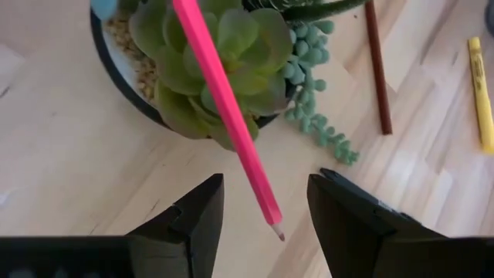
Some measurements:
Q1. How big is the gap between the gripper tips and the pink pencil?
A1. About 3.8 centimetres.

